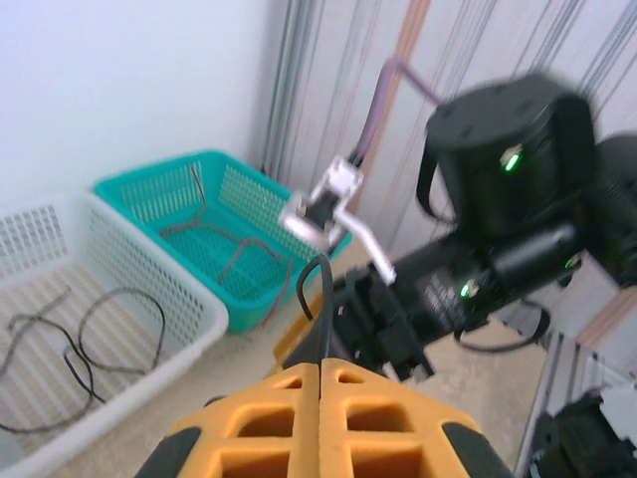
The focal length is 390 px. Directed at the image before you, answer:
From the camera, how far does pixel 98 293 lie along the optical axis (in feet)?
1.824

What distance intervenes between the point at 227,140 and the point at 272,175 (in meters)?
0.145

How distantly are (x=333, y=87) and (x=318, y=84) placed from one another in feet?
0.125

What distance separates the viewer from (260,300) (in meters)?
0.484

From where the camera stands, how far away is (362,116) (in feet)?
2.639

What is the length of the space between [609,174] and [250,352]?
1.524ft

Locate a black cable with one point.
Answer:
[325,300]

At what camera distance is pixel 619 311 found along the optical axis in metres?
0.652

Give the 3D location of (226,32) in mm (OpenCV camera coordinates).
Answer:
(-173, -400, 756)

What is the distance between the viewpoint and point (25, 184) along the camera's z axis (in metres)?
0.607

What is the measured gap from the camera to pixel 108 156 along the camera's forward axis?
696 millimetres

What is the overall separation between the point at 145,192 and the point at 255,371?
14.40 inches

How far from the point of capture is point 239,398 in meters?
0.073

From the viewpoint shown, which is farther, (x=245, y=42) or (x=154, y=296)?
(x=245, y=42)

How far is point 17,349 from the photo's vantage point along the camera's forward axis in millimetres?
466

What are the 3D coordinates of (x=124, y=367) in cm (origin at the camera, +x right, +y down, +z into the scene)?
(-23.5, 16.3, 47.8)

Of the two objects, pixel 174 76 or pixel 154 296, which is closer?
pixel 154 296

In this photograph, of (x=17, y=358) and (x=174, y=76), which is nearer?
(x=17, y=358)
